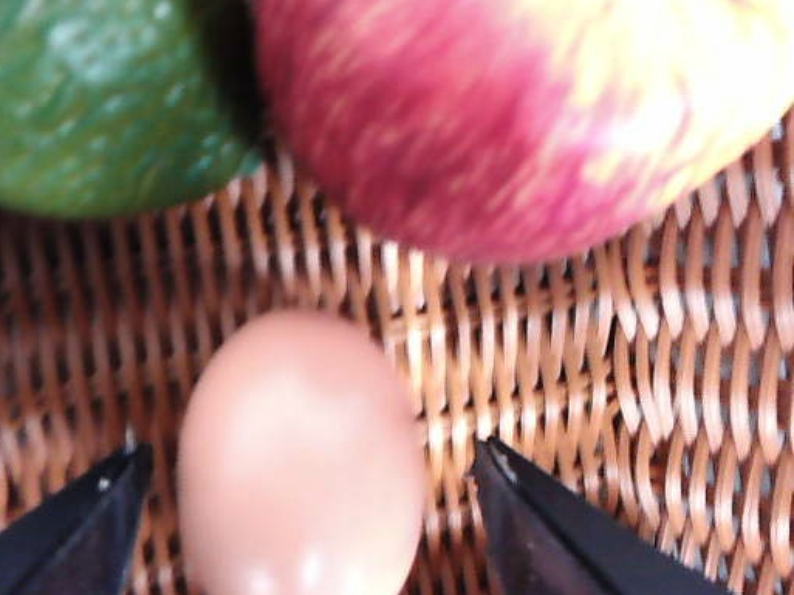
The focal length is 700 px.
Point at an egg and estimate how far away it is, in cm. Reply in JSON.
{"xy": [304, 464], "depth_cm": 10.8}
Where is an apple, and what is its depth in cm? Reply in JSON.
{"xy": [503, 90], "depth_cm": 6.8}
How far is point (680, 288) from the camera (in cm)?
13.4
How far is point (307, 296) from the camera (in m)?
0.142
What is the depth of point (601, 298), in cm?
14.7
